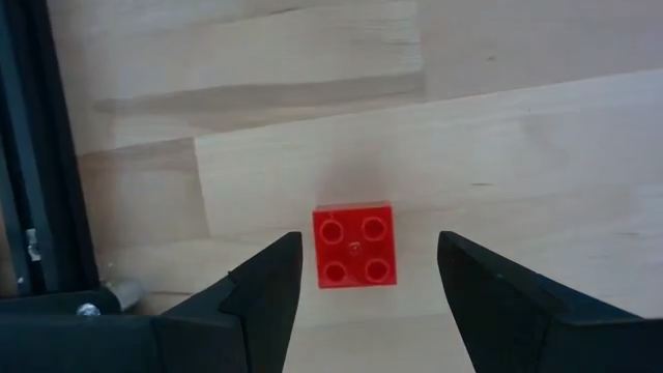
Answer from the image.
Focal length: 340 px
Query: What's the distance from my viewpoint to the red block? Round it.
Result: Roughly 13 cm from the viewpoint.
